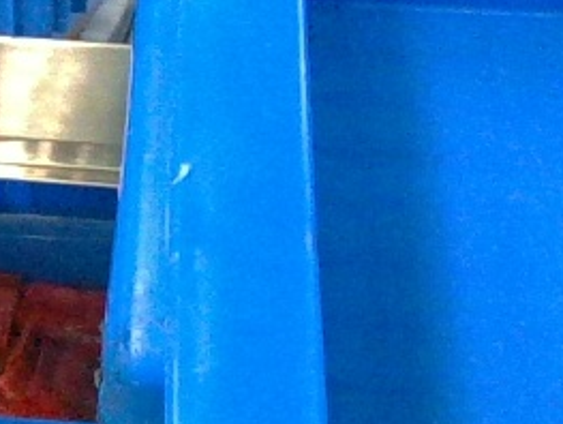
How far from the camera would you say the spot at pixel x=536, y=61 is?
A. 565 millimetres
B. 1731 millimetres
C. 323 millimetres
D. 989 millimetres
C
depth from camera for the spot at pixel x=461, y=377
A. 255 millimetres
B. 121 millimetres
A
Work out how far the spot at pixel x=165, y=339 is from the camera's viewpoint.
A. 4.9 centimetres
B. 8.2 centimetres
B
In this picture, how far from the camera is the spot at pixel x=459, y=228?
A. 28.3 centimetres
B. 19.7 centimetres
A
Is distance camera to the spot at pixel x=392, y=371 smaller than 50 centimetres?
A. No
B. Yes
B
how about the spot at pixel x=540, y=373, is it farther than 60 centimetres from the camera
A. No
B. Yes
A
